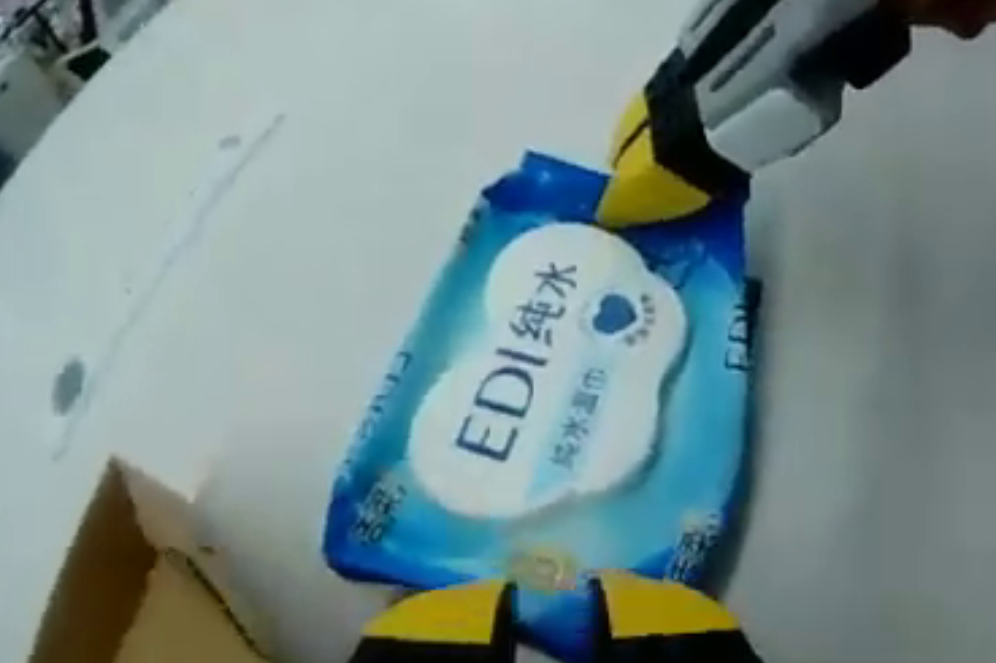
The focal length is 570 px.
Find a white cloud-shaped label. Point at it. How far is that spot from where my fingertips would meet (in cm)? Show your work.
Where the fingertips would meet: at (543, 547), depth ≈ 12.4 cm
White cloud-shaped label: at (542, 418), depth ≈ 17.0 cm
Ahead = object depth − fingertip depth = 17.0 − 12.4 = 4.6 cm
Right of the fingertips ≈ -0.1 cm
Down from the fingertips ≈ -2.3 cm
Distance = √(ahead² + right² + down²) = √(4.6² + (-0.1)² + (-2.3)²) = 5.1 cm
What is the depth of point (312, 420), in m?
0.23
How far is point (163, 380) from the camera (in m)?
0.26
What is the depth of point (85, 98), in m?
0.56
